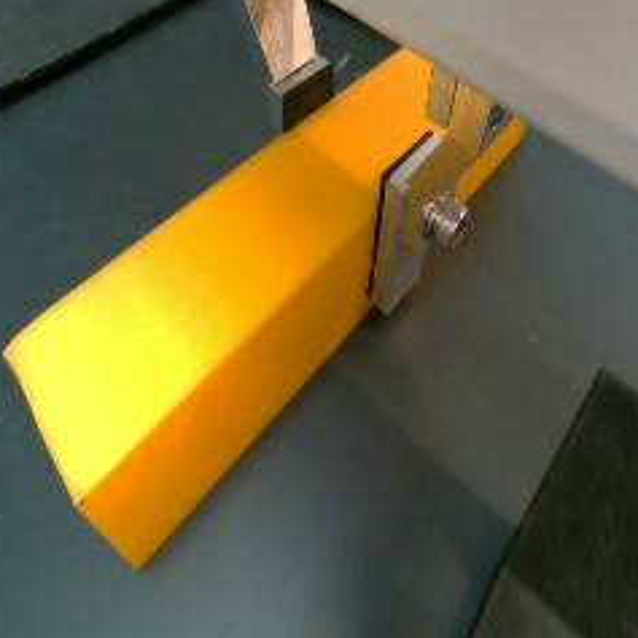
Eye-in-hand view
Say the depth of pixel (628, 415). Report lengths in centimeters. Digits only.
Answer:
8.4
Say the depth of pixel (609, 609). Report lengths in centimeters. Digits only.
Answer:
8.7
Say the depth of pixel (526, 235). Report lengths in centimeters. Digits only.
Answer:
16.4
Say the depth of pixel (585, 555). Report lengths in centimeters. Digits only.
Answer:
8.9
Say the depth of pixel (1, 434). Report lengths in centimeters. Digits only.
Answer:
12.5
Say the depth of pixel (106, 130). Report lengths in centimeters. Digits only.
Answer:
20.6
